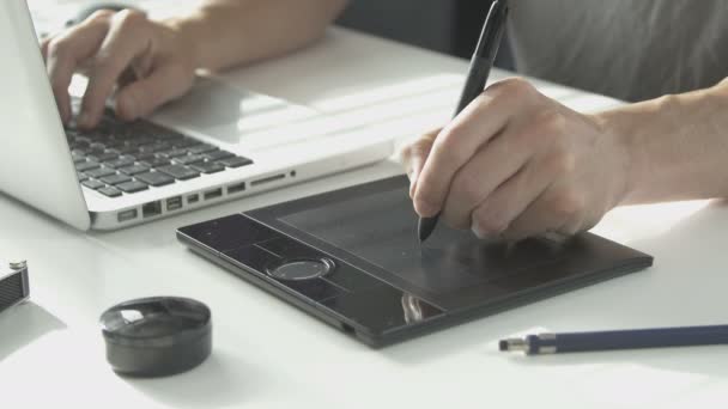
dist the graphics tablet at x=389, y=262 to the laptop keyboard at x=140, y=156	25.0 centimeters
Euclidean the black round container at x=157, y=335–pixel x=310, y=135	36.3 centimeters
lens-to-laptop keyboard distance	117.9 centimeters
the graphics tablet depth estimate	101.4 centimeters
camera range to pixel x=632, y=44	149.2 centimeters
